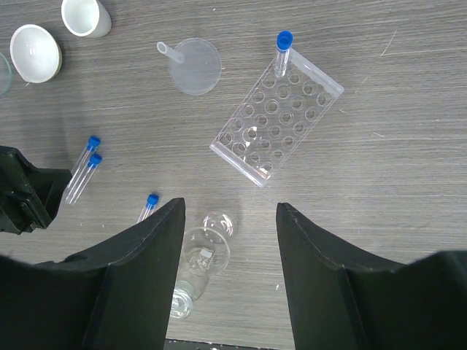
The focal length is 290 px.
> From the camera's view, if the gripper moved a little rightward, would the space between it and the blue-capped test tube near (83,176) get larger or smaller? Return JSON.
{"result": "larger"}
> With the picture turned half a revolution, where would the gripper lie relative to the blue-capped test tube, right or left? Return JSON.
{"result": "left"}
